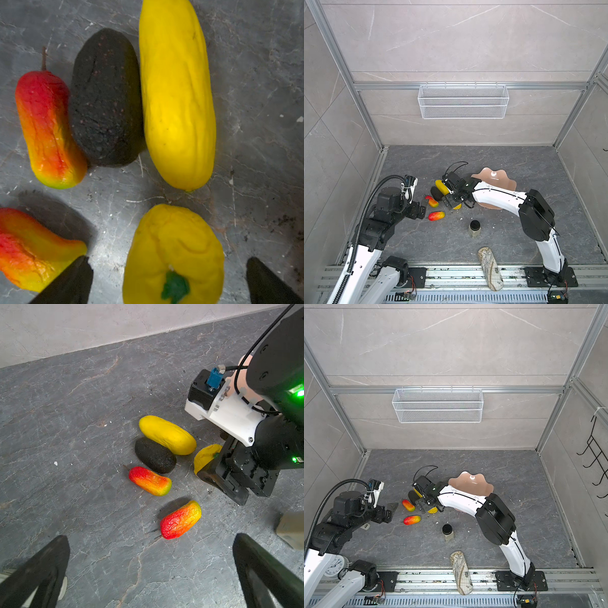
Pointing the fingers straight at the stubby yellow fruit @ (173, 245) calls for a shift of 0.2 cm right and 0.5 cm up.
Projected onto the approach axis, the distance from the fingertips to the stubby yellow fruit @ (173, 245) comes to 0.7 cm.
